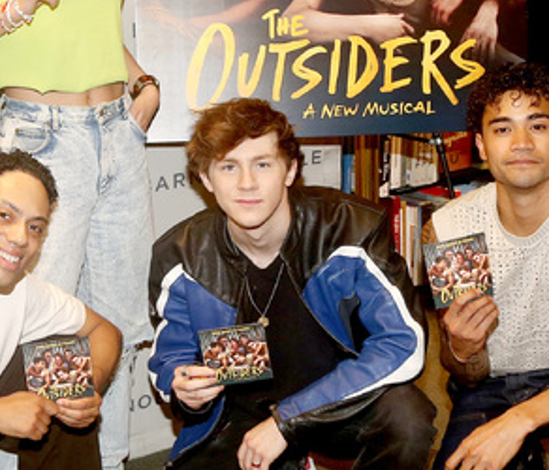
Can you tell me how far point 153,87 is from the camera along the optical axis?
9.66 ft

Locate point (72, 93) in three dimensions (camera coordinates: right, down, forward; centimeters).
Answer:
(-50, -35, 270)

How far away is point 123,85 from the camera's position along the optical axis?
2.83 meters

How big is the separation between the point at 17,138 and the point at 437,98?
1.19m

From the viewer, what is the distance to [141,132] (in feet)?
9.46

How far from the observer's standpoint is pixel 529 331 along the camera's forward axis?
2.72 metres

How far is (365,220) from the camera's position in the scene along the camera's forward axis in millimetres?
2710

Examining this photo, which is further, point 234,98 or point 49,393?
point 234,98

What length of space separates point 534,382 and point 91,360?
3.56ft

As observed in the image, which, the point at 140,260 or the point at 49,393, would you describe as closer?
the point at 49,393

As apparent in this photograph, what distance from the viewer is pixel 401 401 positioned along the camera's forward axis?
2.64 m

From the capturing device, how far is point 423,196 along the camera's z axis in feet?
15.5

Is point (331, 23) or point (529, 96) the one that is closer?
point (529, 96)

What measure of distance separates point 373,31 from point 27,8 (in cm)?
100

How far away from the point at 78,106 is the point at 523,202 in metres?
1.09

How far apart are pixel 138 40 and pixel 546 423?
1403 millimetres

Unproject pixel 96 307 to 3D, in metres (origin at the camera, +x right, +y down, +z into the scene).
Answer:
(-0.47, 0.19, 2.95)

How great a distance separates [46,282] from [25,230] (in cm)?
33

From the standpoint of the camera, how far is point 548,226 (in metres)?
2.66

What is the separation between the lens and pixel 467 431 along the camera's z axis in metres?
2.76

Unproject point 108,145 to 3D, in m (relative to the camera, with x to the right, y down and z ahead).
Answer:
(-0.42, -0.22, 2.76)
